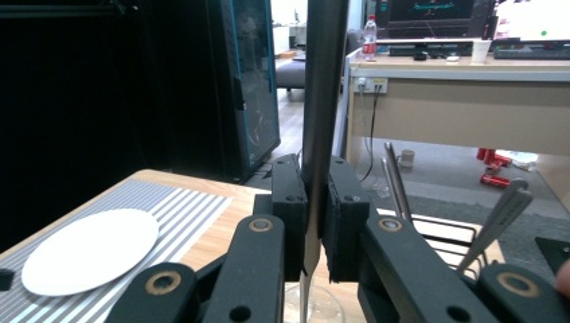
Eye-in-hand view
Operator: What's the depth of the knife at <323, 86> in this frame? Answer in a sentence.
Robot: The camera is separated from the knife at <323, 86> by 6.9 cm.
Operator: Depth comparison between the basket at <437, 233> and the spot at <389, 168>: which is farther? Answer in a sentence.
Robot: Of the basket at <437, 233> and the spot at <389, 168>, the one farther from the camera is the basket at <437, 233>.
Operator: Estimate the distance from the camera to the spot at <373, 19>. Answer in a sentence.
Robot: From the look of it, the spot at <373, 19> is 160.4 cm from the camera.
Operator: What's the depth of the spot at <31, 108> in this frame? Answer in a sentence.
Robot: The camera is separated from the spot at <31, 108> by 109.8 cm.
Operator: Compute the depth of the spot at <359, 195> in camera coordinates. Answer in a sentence.
Robot: The camera's distance to the spot at <359, 195> comes out to 7.9 cm.
Operator: I want to know how far the spot at <137, 127> is from the camera. Answer in a sentence.
Robot: The camera sees the spot at <137, 127> at a depth of 156.4 cm.
Operator: Depth ordering question: the spot at <332, 213> in front of the spot at <85, 191> relative to the camera?
Robot: yes
Operator: Could you tell me how far apart the basket at <437, 233> and the knife at <323, 86> really are? Answer in a sentence.
Robot: The 3D distance between the basket at <437, 233> and the knife at <323, 86> comes to 51.7 cm.
